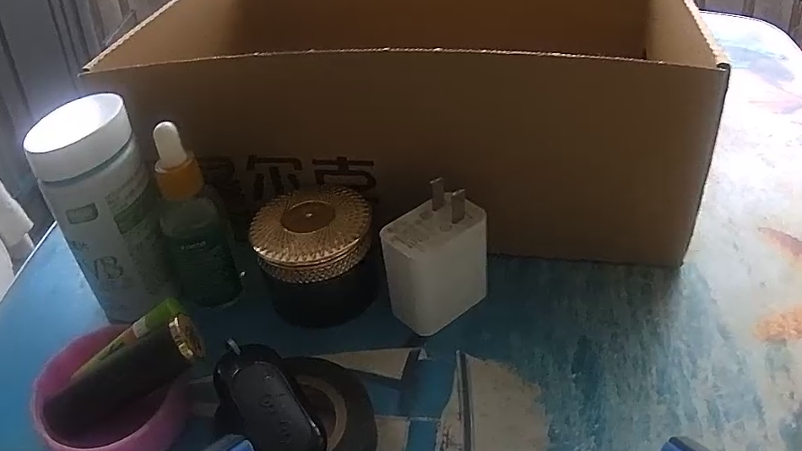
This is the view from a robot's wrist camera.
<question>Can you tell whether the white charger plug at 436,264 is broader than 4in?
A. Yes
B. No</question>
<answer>B</answer>
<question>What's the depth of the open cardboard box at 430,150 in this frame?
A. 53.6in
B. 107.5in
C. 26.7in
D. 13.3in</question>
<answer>D</answer>
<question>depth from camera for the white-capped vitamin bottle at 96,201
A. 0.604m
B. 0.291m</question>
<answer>B</answer>
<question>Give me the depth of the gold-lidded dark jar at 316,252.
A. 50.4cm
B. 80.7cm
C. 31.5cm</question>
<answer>C</answer>
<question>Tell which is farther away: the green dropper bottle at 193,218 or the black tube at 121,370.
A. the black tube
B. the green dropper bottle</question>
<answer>B</answer>
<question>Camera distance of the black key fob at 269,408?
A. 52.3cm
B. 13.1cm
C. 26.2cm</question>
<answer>C</answer>
